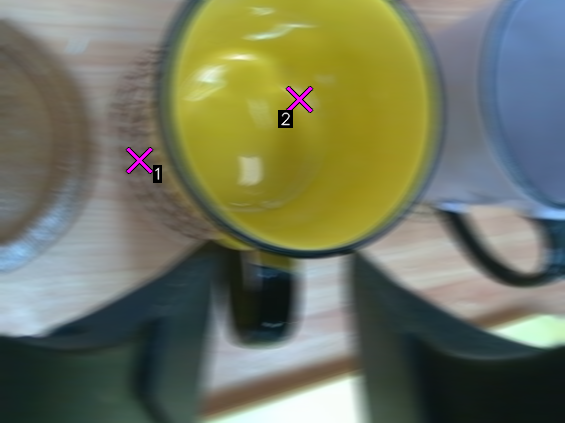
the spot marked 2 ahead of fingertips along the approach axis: 8.4 cm.
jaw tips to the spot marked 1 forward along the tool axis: 5.3 cm.
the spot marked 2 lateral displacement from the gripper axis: 0.6 cm right.
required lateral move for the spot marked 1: Left.
